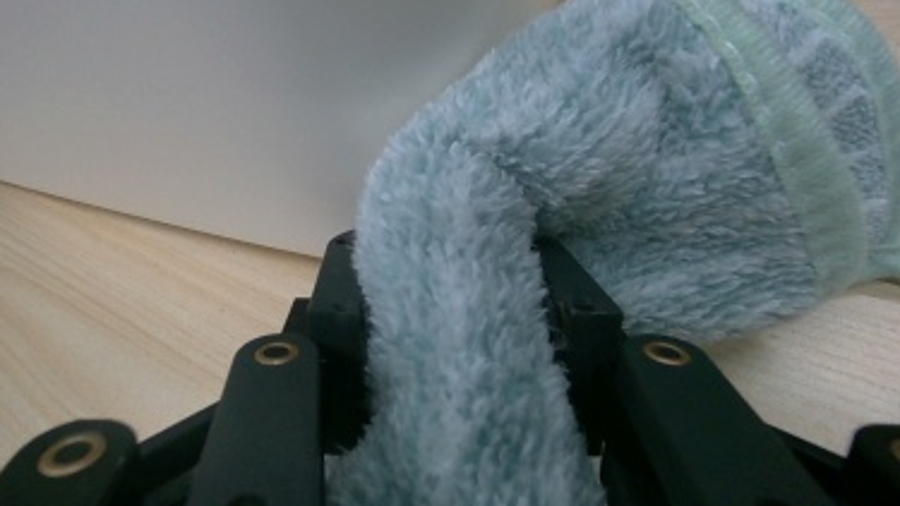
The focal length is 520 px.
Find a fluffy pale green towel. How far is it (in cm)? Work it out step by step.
Location: (630, 176)
Endpoints: (367, 431), (869, 26)
Span in the image = √((869 - 367)² + (431 - 26)²) = 645 px
Physical span ≈ 9.7 cm
Depth = focal length × physical span / span in the image = 520 × 9.7 / 645 = 7.8 cm
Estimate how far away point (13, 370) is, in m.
0.17
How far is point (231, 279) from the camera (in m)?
0.17
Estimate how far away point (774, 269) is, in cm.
8.2
